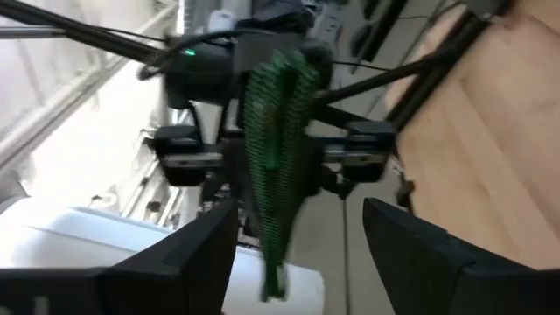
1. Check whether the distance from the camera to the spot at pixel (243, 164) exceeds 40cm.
No
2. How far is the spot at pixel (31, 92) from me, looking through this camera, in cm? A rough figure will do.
I'd say 245cm.
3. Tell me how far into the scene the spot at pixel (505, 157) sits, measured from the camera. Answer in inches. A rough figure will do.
Roughly 16in.
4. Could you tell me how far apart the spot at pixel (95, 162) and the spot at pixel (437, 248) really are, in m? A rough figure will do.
About 4.21m apart.
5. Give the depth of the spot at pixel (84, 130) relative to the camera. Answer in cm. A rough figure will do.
The depth is 320cm.
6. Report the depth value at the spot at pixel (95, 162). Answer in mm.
3563mm.
